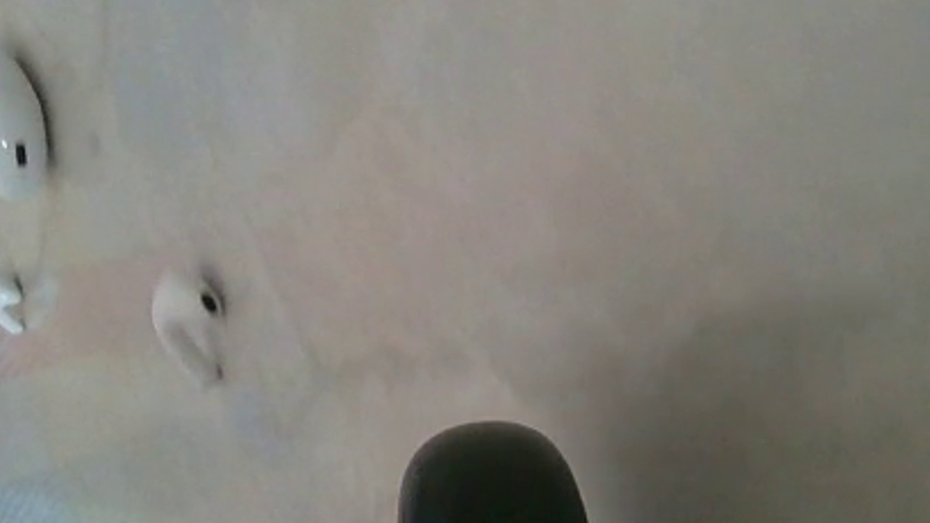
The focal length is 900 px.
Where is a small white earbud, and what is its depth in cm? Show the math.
Position in the image: (187, 308)
Opposite edges: (156, 328), (215, 330)
Apparent size = √((215 − 156)² + (330 − 328)²) = 59 px
Actual size ≈ 1.4 cm
Depth = focal length × actual size ÷ apparent size = 900 × 1.4 ÷ 59 = 21.4 cm
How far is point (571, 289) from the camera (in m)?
0.12
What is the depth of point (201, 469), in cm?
26.7
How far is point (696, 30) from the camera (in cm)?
9.7
